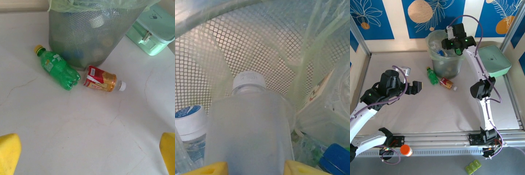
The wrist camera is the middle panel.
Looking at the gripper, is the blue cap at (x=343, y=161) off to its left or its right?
Right.
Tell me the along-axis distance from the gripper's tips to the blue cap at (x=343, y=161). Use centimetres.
~3.1 cm.
